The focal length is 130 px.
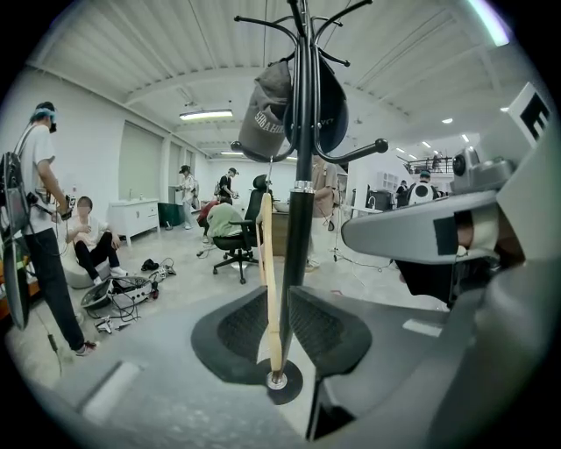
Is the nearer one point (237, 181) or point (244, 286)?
point (244, 286)

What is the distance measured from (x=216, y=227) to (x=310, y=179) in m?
1.503

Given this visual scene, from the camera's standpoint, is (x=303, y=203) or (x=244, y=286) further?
(x=244, y=286)

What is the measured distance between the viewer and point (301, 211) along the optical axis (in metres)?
0.256

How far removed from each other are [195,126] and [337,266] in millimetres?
4917

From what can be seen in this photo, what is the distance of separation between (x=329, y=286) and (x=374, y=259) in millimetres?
1399

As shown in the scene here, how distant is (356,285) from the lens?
141.2 cm

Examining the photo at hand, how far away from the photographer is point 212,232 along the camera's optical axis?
1.508 metres

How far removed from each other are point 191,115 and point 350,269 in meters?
4.161

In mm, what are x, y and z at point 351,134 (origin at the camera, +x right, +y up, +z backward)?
(2048, 2548, -3092)

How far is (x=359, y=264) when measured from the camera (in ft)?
6.350

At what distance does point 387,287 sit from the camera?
4.341 ft

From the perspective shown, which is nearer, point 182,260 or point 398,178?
point 182,260

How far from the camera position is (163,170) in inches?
117.91

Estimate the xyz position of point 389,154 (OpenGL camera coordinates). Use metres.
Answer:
(3.579, 2.257, -3.310)

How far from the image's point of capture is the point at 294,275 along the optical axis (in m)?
0.290

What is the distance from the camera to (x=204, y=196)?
15.830 feet

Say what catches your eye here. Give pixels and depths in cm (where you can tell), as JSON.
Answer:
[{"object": "hanger", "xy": [268, 262]}, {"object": "pole", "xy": [300, 219], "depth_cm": 26.0}]
